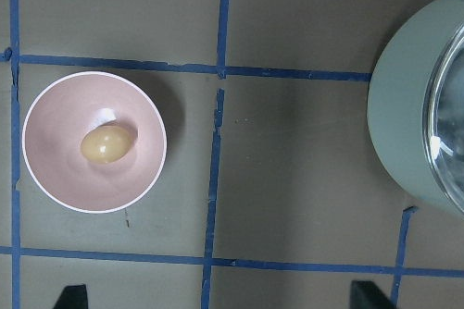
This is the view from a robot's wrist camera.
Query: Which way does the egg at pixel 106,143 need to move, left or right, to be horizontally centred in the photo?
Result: Right.
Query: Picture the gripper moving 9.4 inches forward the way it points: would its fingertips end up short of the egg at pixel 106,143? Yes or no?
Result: Yes.
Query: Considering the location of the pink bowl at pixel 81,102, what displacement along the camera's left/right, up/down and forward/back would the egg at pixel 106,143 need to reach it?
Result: Left 1.2 inches, then up 1.8 inches, then forward 0.7 inches.
